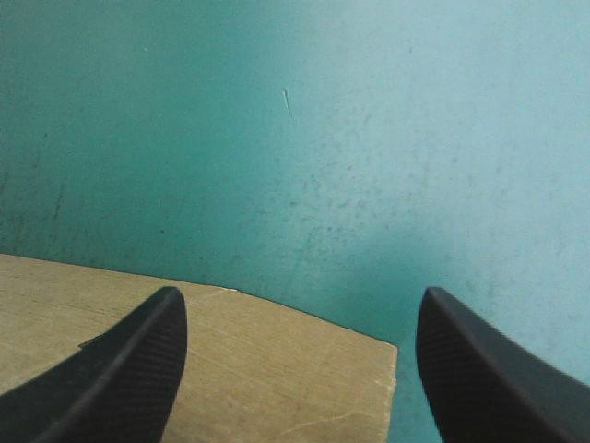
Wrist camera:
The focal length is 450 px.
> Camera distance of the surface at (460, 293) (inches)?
Roughly 9.5 in from the viewpoint.
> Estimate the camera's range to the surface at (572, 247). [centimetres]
Its depth is about 23.0 cm.
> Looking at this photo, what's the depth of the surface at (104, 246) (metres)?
The surface at (104, 246) sits about 0.294 m away.
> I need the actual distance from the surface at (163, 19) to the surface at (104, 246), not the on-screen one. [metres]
It comes to 0.152 m.
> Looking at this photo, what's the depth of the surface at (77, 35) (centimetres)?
I'd estimate 31.2 cm.
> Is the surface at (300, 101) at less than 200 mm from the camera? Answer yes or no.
No
